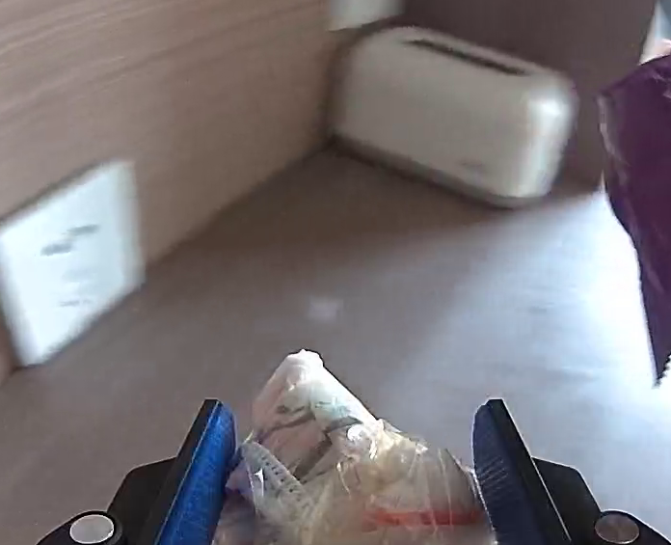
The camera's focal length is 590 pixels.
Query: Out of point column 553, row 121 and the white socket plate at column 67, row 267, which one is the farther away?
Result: Point column 553, row 121
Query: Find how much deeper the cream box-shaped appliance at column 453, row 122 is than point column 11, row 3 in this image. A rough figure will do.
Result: 22 cm
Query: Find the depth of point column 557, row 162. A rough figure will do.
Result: 48 cm
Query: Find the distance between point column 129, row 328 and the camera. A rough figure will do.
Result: 32 cm
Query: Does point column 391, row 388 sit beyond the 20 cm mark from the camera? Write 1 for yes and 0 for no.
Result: 1
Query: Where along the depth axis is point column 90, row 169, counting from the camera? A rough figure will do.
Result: 29 cm
